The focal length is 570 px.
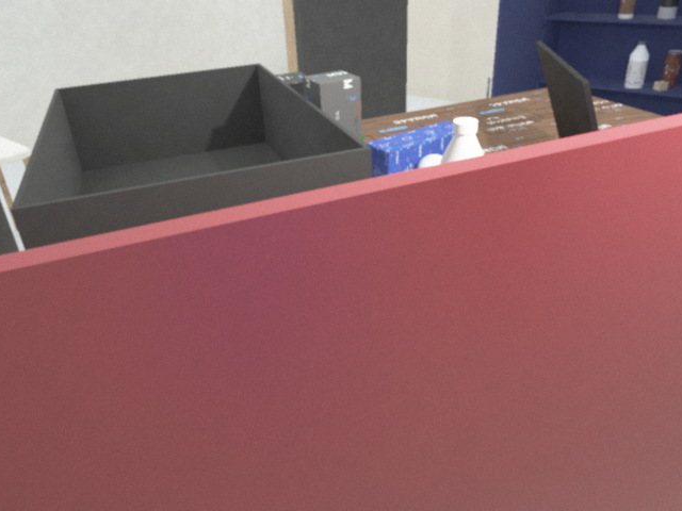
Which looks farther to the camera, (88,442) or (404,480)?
(404,480)

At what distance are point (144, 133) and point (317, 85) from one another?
467mm

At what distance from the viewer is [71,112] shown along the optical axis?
1088 mm

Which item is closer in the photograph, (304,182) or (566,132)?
(304,182)

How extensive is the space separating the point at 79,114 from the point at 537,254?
38.49 inches

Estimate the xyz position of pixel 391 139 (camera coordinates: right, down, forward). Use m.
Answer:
(0.090, -0.206, 1.016)

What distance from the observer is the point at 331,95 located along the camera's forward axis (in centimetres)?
87.2

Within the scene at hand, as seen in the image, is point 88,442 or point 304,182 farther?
point 304,182

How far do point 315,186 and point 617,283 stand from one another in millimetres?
345

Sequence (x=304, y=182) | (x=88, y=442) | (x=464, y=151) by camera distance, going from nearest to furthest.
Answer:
1. (x=88, y=442)
2. (x=304, y=182)
3. (x=464, y=151)

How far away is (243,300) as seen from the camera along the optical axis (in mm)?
342

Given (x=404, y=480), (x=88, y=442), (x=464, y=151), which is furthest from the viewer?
(x=464, y=151)

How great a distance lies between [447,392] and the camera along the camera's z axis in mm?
455

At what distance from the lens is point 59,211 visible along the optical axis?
0.589m

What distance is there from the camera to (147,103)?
1129 millimetres

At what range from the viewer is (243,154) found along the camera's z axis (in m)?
1.186

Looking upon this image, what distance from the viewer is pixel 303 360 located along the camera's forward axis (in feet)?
1.251

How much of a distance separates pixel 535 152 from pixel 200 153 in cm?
93.5

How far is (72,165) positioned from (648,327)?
95.5cm

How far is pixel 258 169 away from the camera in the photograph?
2.117ft

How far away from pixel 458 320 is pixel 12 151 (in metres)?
2.248

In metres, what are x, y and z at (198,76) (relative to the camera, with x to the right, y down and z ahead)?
(-0.288, -0.363, 1.140)

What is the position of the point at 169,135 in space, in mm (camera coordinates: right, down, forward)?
(-357, -250, 1173)
